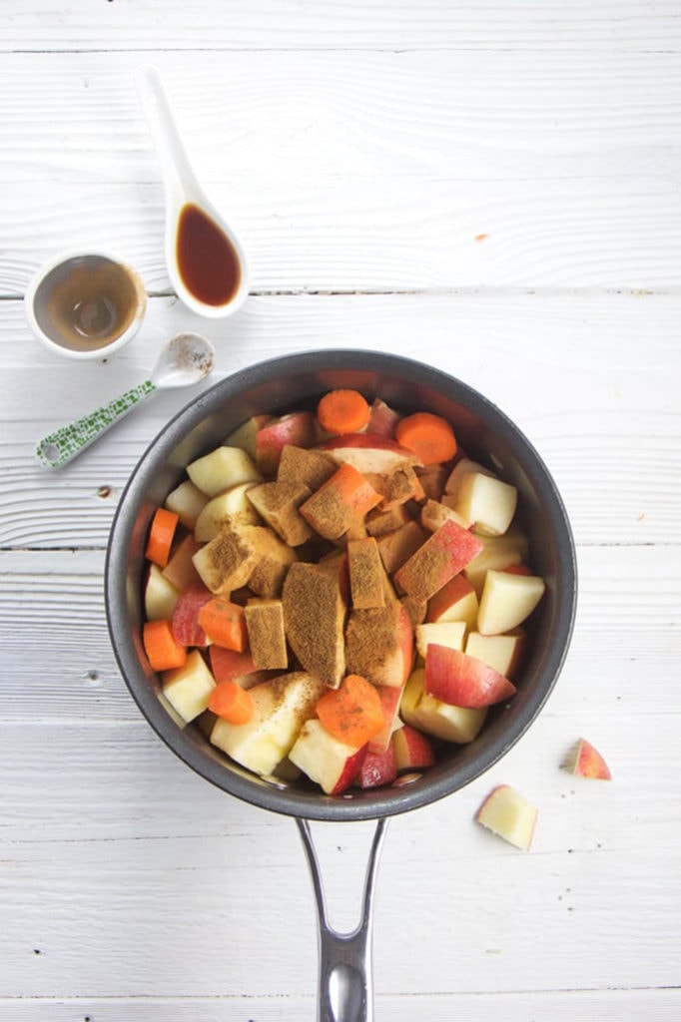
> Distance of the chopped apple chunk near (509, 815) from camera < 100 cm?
yes
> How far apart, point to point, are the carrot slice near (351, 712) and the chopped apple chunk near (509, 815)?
roughly 13.4 cm
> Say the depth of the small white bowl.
roughly 64.0 cm
